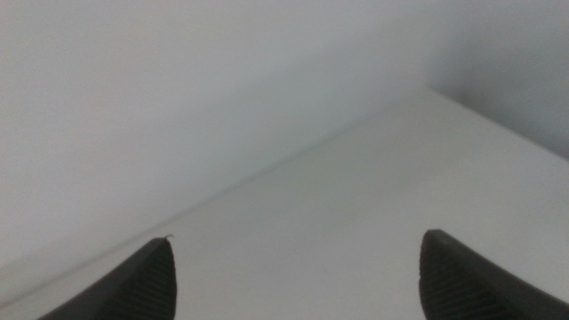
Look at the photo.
For the spot at <59, 61> and the spot at <556, 306>, how much farther from the camera is the first (m)? Digits only.
0.351

closer one? the spot at <126, 234> / the spot at <57, 166>
spot at <57, 166>

Compared with the spot at <468, 74>, is the spot at <291, 19> farther from the camera?
no

what is distance of the spot at <155, 167> to the camera
Answer in m. Digits only.
0.576

what is distance between the spot at <57, 166> and the spot at <59, 61>
Answer in m. Digits only.
0.132

Determine the distance from the spot at <126, 234> to the spot at <155, 167>. Answer in m. Digits only.
0.117

